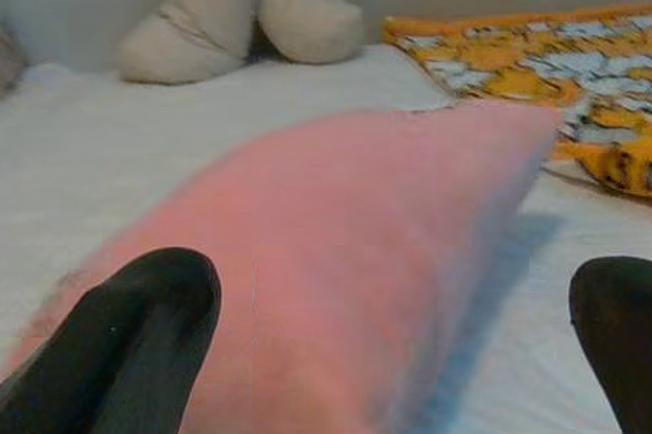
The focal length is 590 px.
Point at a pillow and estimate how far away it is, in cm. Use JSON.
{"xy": [349, 229], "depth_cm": 30.2}
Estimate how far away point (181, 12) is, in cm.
106.7
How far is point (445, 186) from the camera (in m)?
0.359
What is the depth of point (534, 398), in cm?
36.7
